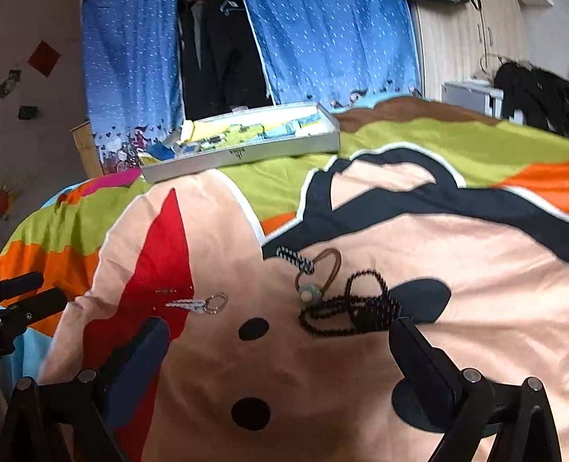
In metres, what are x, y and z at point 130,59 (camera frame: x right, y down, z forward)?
(-0.743, -0.856, 0.920)

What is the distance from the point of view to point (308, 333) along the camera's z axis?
8.87 inches

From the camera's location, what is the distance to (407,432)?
130mm

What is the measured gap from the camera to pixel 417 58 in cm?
86.1

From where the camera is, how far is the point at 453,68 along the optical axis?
0.854 metres

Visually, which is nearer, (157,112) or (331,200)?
(331,200)

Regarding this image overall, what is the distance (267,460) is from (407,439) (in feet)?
0.327

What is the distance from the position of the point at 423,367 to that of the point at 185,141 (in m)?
0.634

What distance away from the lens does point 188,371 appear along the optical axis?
0.191m

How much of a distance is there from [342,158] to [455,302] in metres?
0.273

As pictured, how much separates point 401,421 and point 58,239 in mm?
670

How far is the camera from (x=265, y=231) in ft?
1.154

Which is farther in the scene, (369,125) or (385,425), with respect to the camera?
(369,125)

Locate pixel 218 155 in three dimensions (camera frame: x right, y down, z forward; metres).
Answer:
(-0.105, -0.122, 0.404)

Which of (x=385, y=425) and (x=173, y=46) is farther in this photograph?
(x=173, y=46)

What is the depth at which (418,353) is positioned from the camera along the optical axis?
0.256ft

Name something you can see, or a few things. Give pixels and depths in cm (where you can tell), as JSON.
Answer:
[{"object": "bed", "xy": [369, 374], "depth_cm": 17.0}, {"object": "keyring", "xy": [202, 305]}]

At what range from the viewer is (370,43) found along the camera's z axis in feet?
2.705
